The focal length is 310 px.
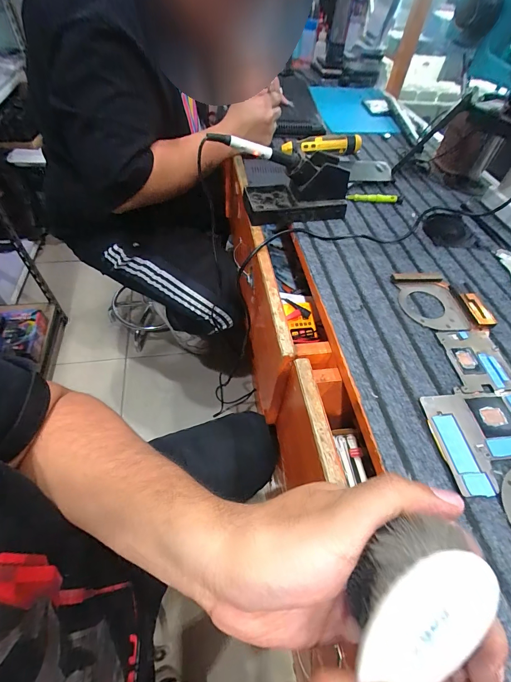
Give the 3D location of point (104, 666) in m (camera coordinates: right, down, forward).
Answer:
(-0.119, 0.255, 0.245)

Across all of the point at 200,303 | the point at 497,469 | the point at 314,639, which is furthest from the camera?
the point at 200,303

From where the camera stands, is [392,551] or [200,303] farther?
[200,303]

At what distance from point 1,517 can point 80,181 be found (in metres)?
0.721

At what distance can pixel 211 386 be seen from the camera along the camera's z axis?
4.124 feet

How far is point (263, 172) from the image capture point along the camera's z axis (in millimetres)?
588

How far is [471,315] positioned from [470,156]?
404 mm

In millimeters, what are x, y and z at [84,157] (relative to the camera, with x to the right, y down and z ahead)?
(-329, -354, 603)

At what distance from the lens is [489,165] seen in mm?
593

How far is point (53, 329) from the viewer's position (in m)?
1.247

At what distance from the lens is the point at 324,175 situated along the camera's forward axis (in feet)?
1.604

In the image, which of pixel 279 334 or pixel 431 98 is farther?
pixel 431 98

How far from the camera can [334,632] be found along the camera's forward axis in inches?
6.23

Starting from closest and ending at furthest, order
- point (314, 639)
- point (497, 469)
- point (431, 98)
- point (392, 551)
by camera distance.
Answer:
1. point (392, 551)
2. point (314, 639)
3. point (497, 469)
4. point (431, 98)

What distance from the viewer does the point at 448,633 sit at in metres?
0.116

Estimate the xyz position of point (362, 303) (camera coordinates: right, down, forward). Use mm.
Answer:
(142, -49, 413)

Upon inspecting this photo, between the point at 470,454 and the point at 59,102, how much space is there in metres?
0.731

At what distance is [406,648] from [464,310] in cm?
39.6

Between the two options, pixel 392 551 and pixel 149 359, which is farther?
pixel 149 359

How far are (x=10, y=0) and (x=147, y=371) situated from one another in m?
1.764

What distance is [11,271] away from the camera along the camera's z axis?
1.540m

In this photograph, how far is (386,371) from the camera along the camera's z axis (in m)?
0.349

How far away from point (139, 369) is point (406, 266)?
3.405ft
